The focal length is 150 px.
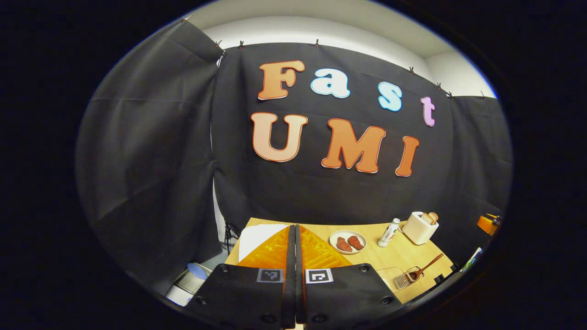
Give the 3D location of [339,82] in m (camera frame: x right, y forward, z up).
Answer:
(0.274, 0.717, 0.574)

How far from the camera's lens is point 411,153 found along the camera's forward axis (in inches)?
29.93

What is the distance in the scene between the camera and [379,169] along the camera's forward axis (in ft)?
2.67

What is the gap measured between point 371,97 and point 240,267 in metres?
0.99

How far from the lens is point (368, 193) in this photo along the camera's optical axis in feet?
2.81

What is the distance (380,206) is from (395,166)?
334 mm

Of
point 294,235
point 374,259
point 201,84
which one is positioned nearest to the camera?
point 294,235

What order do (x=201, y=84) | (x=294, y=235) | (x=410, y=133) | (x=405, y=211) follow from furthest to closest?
1. (x=405, y=211)
2. (x=410, y=133)
3. (x=201, y=84)
4. (x=294, y=235)

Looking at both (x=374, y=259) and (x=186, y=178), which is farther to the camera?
(x=186, y=178)

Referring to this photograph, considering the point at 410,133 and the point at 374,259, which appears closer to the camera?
the point at 374,259

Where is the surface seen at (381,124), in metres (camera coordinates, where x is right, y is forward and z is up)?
(0.536, 0.747, 0.290)

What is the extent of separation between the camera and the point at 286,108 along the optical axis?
2.570ft

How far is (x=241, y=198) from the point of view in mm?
1022

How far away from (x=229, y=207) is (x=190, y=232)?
39.5 centimetres

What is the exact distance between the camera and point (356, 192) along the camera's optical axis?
2.831 feet

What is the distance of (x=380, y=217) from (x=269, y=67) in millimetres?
1417

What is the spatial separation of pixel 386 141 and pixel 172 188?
124.8 centimetres

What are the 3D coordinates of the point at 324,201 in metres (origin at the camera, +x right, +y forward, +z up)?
(0.198, 0.900, -0.253)

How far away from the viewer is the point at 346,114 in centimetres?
75.8

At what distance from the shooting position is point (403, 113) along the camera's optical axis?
70.6 centimetres

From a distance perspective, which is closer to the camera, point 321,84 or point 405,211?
point 321,84

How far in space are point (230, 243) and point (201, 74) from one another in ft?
5.13

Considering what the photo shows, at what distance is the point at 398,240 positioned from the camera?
0.58 metres
